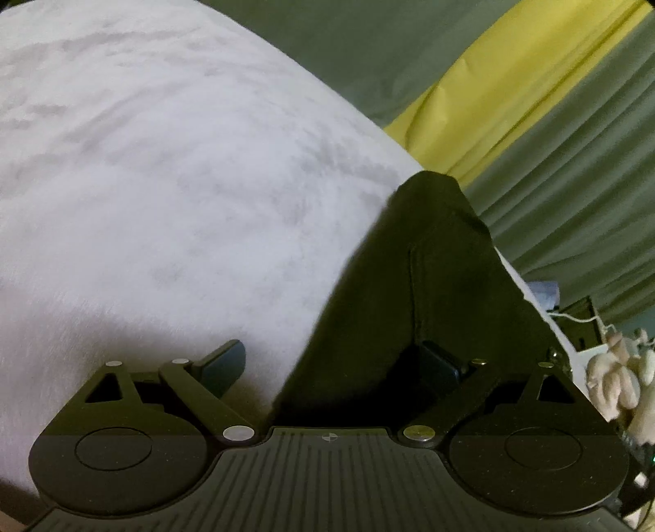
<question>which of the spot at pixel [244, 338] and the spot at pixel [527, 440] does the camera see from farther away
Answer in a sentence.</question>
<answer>The spot at pixel [244, 338] is the more distant one.</answer>
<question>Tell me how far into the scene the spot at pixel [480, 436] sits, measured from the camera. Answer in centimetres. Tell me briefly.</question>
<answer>Looks like 5.7 cm.</answer>
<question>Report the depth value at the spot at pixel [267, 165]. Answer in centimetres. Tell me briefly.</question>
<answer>Approximately 22.9 cm.</answer>
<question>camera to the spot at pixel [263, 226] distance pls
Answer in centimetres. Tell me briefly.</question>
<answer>Maybe 19.9 cm.</answer>
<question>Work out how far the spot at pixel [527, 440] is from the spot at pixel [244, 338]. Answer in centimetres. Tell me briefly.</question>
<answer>roughly 13.6 cm</answer>
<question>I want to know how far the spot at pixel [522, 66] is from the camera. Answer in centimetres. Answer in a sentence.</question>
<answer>It's roughly 62.1 cm from the lens.</answer>
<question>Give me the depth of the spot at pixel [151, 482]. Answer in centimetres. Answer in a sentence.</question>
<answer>Its depth is about 4.0 cm.</answer>
